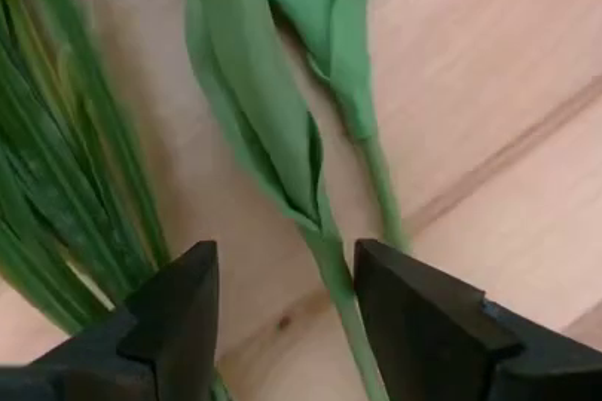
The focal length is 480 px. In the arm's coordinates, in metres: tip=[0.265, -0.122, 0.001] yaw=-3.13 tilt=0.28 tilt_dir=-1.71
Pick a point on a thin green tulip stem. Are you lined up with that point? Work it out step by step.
Thin green tulip stem: pixel (345, 318)
Going straight down, the gripper lands at: (278, 255)
Offset right in the picture ≈ 0.017 m
Offset up in the picture ≈ -0.016 m
Picture right, in the arm's axes = (cos(yaw), sin(yaw)) = (cos(-3.13), sin(-3.13)) = (-1.000, -0.012)
Picture up, in the arm's axes = (-sin(yaw), cos(yaw)) = (0.012, -1.000)
Move = offset right · picture right + offset up · picture up = 0.017 · (-1.000, -0.012) + (-0.016) · (0.012, -1.000) = (-0.017, 0.016) m
Goal = tip + move = (0.265, -0.122) + (-0.017, 0.016) = (0.248, -0.106) m
Distance to move = √((-0.017)² + 0.016²) = 0.023 m
Lined up (within 0.02 m)? 0.023 ≥ 0.02, so no
